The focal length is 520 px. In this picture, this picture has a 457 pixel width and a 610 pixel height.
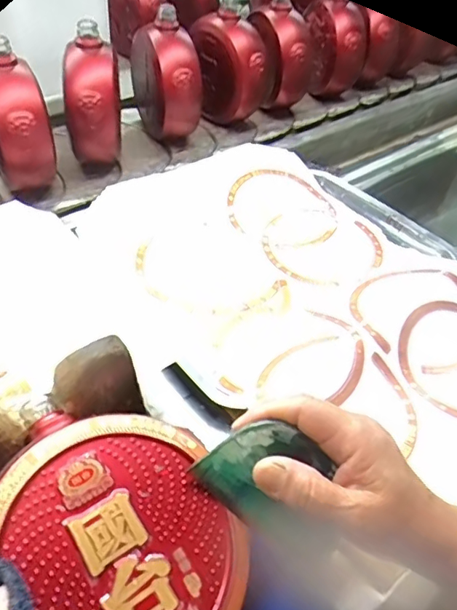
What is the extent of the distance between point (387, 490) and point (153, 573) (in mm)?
124

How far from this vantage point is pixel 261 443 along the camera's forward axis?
11.23 inches

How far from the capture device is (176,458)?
0.917 ft

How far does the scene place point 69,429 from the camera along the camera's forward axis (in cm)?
27.3

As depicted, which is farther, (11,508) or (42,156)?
(42,156)

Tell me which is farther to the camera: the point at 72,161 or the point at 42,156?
the point at 72,161

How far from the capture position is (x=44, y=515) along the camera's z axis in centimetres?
24.8

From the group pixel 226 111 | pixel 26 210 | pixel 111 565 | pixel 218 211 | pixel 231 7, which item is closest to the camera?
pixel 111 565

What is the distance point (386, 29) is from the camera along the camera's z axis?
0.853 meters

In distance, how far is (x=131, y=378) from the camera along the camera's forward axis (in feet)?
1.081

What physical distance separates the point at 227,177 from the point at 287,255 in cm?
14.2

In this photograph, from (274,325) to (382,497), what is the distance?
284mm

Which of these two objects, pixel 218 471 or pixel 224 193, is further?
pixel 224 193

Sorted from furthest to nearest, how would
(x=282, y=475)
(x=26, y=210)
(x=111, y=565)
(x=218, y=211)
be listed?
(x=218, y=211) > (x=26, y=210) > (x=282, y=475) > (x=111, y=565)

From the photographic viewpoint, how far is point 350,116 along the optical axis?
83.9 centimetres

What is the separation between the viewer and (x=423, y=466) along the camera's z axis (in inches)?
27.54

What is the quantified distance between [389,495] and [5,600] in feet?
0.602

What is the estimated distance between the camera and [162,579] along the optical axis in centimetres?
24.9

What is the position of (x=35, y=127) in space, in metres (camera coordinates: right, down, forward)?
(-0.200, -0.184, 0.542)

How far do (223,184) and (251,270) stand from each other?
5.66 inches

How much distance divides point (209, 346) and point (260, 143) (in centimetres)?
35.2

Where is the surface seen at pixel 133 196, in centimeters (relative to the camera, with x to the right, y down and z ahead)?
(-11.3, -12.9, 61.9)

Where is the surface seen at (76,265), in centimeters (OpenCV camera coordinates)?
(-15.7, -4.1, 53.9)
